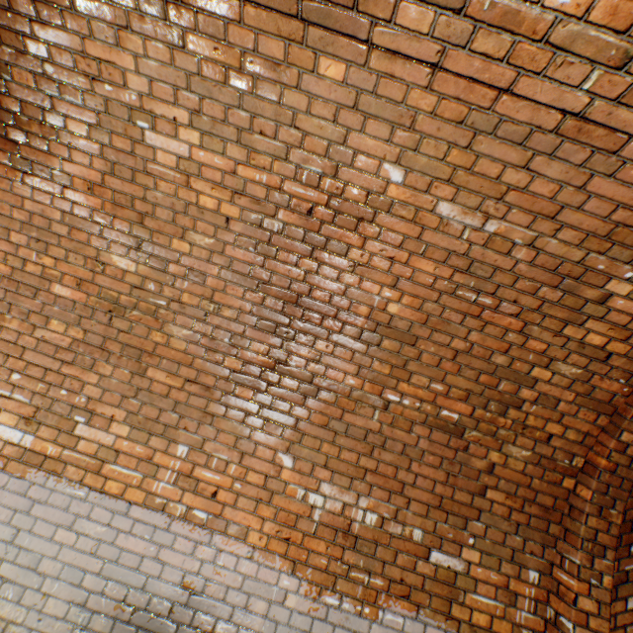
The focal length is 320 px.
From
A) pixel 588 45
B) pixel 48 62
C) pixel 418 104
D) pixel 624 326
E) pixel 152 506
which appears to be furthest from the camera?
pixel 152 506

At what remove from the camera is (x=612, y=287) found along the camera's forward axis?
1.96 m

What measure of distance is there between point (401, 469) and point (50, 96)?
352 cm

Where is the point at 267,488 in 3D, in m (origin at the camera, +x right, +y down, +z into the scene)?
(-0.37, 1.29, 2.38)

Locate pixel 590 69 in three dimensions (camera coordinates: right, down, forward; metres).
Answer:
(1.03, -0.93, 1.19)

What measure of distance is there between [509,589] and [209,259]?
3.32m

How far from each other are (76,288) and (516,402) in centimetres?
352

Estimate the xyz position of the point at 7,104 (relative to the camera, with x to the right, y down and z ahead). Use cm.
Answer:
(-204, -140, 209)

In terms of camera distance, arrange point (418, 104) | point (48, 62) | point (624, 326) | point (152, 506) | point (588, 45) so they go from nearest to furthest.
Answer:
point (588, 45) < point (418, 104) < point (48, 62) < point (624, 326) < point (152, 506)

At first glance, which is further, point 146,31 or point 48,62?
point 48,62

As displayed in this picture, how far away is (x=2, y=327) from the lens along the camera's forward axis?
8.14ft

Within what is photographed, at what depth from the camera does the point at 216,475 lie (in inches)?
93.6

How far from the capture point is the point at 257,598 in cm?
219

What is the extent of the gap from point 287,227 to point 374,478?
1.99m

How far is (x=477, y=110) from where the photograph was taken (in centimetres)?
151

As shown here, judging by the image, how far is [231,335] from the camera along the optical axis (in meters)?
2.47

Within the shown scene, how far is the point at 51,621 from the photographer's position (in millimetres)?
2043

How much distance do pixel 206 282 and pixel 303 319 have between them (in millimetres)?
790

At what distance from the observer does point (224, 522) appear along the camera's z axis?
7.54ft

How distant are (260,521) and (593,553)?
2.40 m

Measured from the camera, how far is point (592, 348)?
220 cm

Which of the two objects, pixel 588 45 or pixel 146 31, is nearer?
pixel 588 45

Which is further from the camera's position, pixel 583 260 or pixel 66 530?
pixel 66 530
